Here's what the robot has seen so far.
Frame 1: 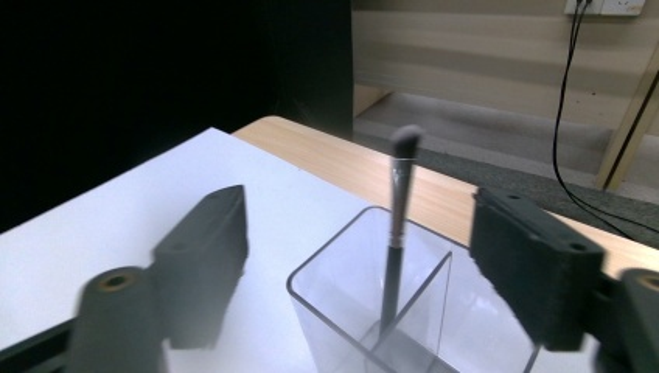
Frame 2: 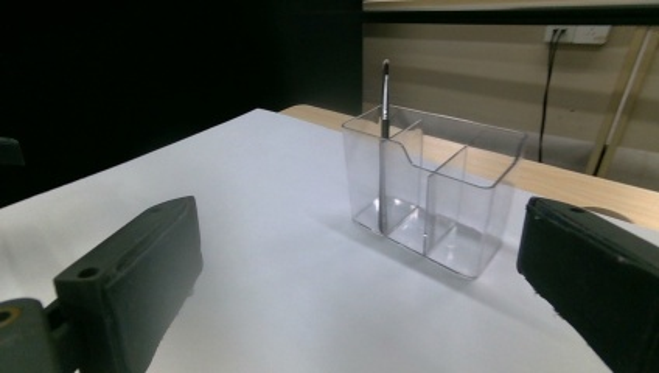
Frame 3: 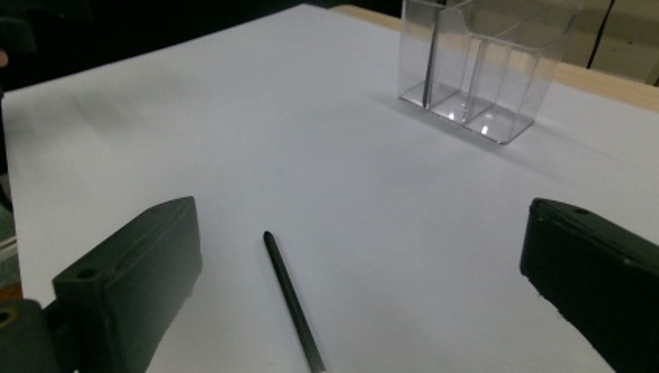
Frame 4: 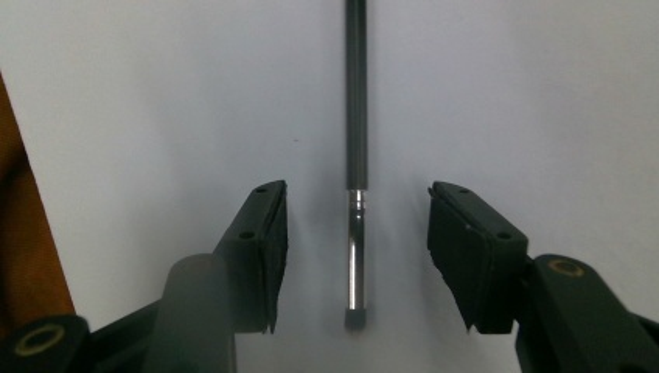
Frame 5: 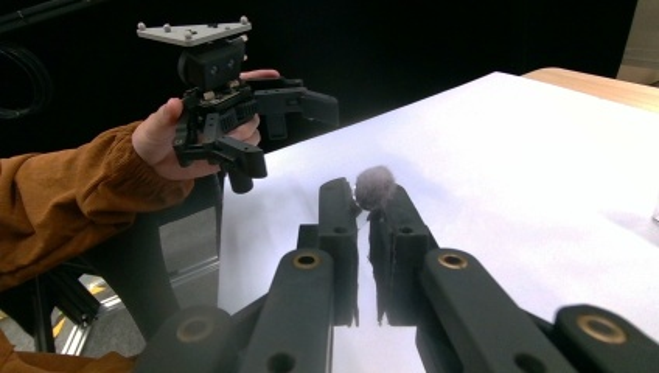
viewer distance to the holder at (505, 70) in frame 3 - 258 mm
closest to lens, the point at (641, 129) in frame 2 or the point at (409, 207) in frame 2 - the point at (409, 207) in frame 2
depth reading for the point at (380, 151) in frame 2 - 259 mm
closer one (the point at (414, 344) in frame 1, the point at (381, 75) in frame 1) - the point at (414, 344) in frame 1
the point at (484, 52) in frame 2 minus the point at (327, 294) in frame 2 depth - 1037 mm
